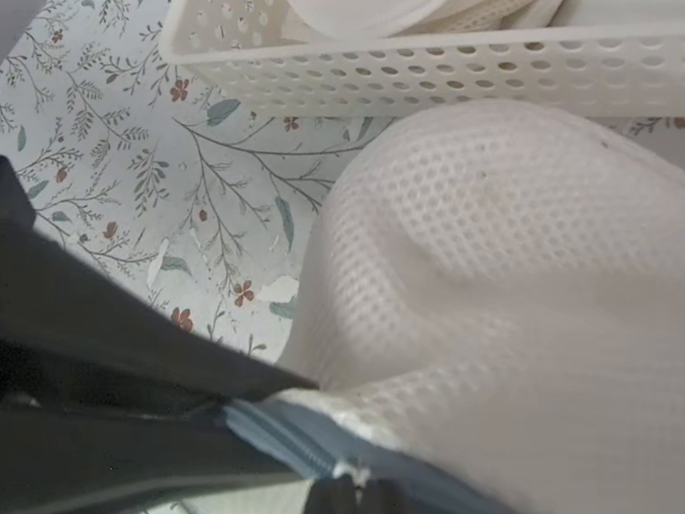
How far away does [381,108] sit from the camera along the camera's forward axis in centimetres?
34.1

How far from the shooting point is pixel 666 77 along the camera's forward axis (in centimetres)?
24.6

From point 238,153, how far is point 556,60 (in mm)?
220

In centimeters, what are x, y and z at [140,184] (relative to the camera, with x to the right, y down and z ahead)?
(-14.3, -5.1, 43.6)

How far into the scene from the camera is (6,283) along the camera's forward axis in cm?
12.3

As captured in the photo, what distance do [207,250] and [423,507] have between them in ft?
0.951

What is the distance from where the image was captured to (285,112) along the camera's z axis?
37.9 cm

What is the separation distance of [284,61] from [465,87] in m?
0.093

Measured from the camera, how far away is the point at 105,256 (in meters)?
0.431

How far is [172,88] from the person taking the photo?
450 millimetres

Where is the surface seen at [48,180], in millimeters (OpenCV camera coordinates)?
(-230, -59, 484)

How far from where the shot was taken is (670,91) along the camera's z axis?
256 millimetres

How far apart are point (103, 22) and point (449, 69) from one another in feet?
1.198

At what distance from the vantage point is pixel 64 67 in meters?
0.522

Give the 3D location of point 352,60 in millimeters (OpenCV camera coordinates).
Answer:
(5, -91, 292)

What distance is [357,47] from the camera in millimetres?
282
